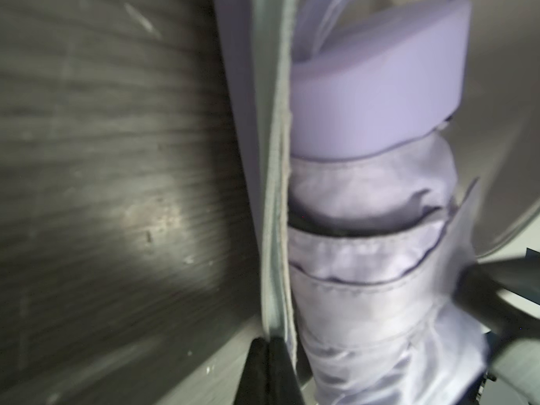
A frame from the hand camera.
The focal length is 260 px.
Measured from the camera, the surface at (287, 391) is 6.5 cm away.
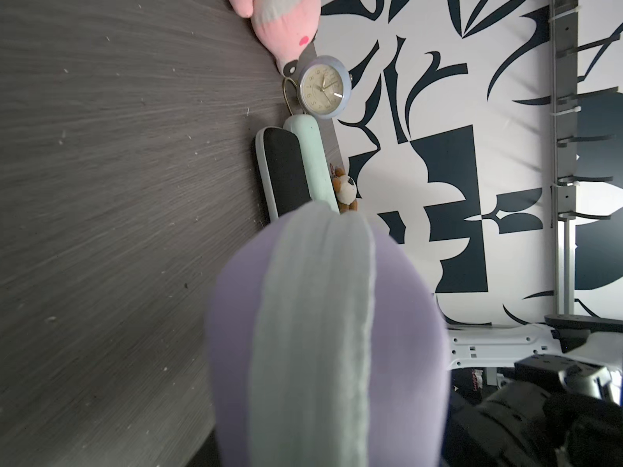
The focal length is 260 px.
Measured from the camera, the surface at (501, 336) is 42.2 cm away.
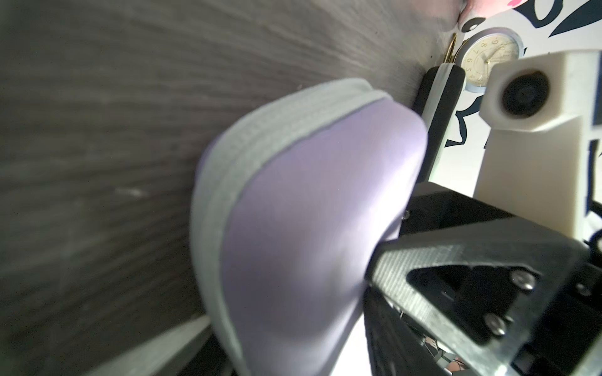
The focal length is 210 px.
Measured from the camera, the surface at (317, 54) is 7.2 cm away.
